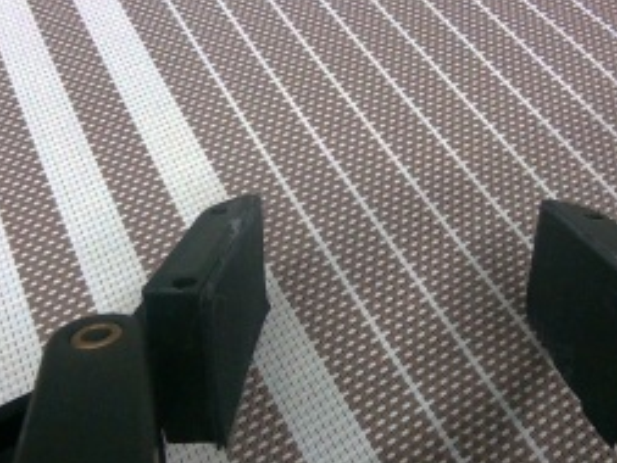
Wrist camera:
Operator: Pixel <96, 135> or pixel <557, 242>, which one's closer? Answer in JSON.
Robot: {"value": "pixel <557, 242>"}
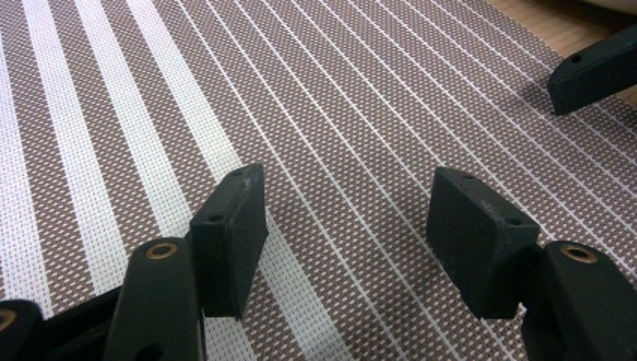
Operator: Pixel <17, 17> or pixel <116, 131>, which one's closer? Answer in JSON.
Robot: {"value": "pixel <116, 131>"}
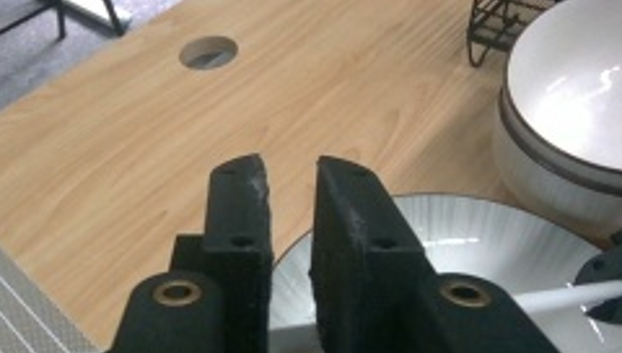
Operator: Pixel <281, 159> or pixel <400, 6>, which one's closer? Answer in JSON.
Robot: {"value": "pixel <281, 159>"}
